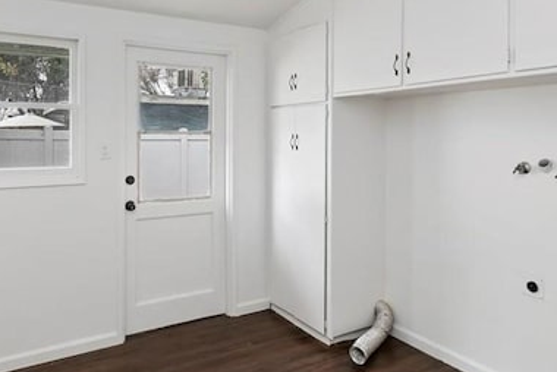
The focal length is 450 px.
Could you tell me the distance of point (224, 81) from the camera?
3405 millimetres

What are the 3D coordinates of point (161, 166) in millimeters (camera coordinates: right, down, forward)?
(-859, -150, 3265)

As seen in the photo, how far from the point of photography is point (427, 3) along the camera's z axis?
2.28m

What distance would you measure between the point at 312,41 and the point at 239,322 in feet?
6.89

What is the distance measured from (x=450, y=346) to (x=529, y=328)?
543mm

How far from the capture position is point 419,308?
308cm

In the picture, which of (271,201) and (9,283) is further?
(271,201)

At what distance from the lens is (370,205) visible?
124 inches

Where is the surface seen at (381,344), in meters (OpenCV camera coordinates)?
(0.66, 1.01, 3.09)

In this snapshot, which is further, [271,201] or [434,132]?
[271,201]

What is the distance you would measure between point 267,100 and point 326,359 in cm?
187

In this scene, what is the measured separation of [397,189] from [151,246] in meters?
1.77

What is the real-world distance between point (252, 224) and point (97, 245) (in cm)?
118

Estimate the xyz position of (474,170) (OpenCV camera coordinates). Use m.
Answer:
(1.11, -0.10, 2.66)

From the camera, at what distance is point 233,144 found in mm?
3414

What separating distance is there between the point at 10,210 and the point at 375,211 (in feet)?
7.64

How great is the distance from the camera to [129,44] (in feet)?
9.69

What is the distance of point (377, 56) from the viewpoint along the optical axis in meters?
2.58

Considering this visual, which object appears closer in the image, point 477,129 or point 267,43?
point 477,129

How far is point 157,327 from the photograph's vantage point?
329 centimetres

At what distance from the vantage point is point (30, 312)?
9.04 ft
